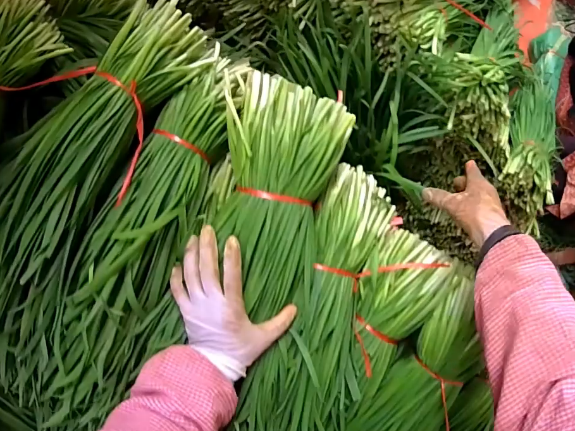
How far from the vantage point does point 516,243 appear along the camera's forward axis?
1.089 ft

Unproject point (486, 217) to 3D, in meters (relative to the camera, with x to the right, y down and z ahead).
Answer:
(0.210, 0.007, 0.377)

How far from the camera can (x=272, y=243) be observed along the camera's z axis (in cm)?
40.7

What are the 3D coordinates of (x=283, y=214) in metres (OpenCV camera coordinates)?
(-0.004, -0.001, 0.406)

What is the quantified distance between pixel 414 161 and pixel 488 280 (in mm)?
458

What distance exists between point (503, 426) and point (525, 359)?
0.201 feet

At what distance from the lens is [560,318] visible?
0.884ft

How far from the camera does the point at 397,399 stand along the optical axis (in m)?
0.469

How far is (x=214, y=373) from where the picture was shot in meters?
0.366

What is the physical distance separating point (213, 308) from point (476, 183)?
329 millimetres

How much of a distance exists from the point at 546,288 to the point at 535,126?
0.528 metres

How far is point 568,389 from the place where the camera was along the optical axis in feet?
0.730

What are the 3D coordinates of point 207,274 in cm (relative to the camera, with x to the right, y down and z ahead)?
(-8.5, 6.3, 40.1)

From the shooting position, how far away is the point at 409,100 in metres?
0.574

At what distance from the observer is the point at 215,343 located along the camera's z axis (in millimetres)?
404

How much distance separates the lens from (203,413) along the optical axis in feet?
1.089
